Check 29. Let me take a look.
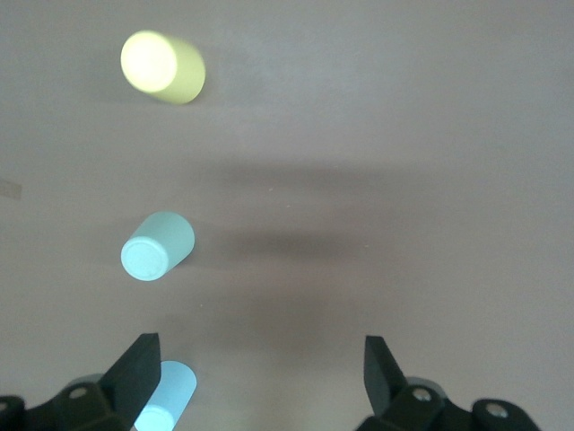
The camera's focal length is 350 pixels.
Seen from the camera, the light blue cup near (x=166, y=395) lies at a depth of 480 mm.
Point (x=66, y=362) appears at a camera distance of 536 mm.
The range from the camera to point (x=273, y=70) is 419 mm.
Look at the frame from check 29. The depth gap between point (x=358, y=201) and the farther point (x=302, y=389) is 84 mm.
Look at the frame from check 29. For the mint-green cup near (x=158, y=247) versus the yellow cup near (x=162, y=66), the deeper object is the mint-green cup.
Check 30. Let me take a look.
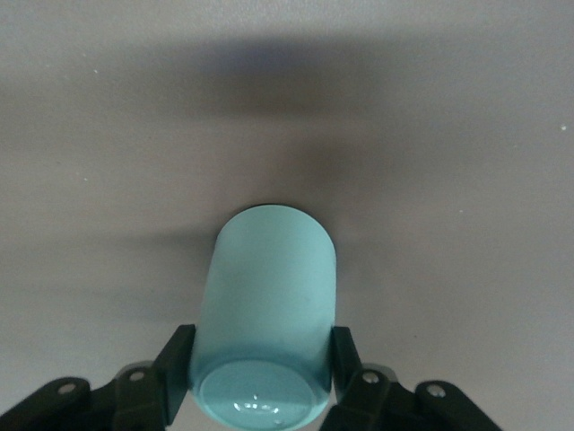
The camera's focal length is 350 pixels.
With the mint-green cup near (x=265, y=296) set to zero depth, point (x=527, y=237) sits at 50 mm.
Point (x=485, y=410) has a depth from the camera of 261 mm.
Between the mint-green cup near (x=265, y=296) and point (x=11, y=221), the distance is 161 mm.
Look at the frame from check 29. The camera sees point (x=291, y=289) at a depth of 499 mm.
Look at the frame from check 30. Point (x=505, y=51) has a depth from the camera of 145 mm.
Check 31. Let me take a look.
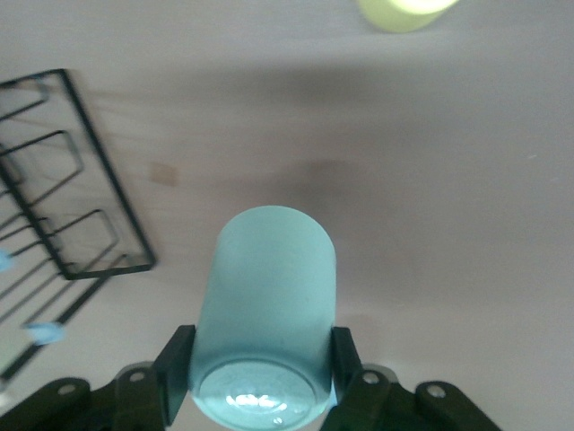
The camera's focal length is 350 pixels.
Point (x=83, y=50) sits 311 mm from the camera.
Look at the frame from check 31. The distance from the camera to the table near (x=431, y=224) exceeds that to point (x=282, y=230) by 179 mm.
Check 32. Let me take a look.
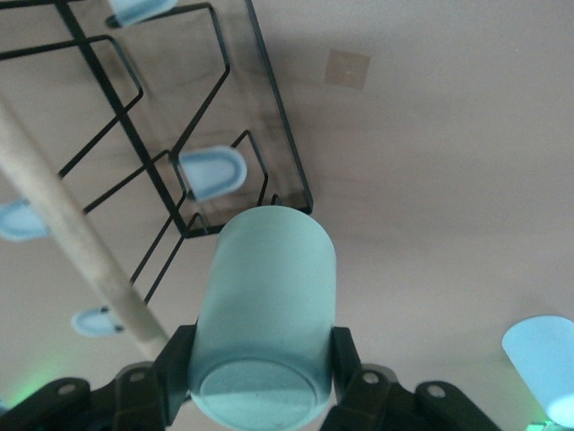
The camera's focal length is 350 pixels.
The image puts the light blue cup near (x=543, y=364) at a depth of 338 mm.
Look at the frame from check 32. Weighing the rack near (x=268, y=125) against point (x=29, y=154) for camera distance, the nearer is point (x=29, y=154).
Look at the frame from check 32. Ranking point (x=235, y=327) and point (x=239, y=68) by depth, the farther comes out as point (x=239, y=68).
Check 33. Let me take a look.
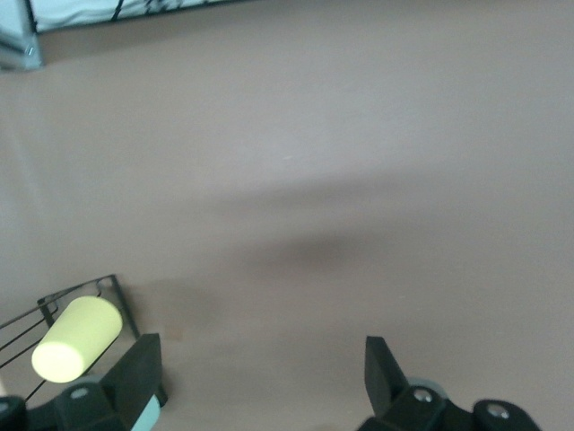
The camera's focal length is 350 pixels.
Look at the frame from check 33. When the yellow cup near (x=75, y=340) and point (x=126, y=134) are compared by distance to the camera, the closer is the yellow cup near (x=75, y=340).
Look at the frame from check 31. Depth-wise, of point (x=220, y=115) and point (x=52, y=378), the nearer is point (x=220, y=115).
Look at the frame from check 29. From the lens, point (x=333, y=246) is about 481 mm away.
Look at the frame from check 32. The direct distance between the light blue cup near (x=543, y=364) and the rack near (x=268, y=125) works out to 349 mm.
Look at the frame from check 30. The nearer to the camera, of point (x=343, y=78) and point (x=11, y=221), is point (x=343, y=78).
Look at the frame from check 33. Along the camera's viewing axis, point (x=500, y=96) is 458 mm out.
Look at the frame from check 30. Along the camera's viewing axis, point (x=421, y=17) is 140 mm out.
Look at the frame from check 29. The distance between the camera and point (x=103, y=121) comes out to 436 mm.
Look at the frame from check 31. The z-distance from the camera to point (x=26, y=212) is 393 mm.
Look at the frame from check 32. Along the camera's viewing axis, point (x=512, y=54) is 236 mm out.
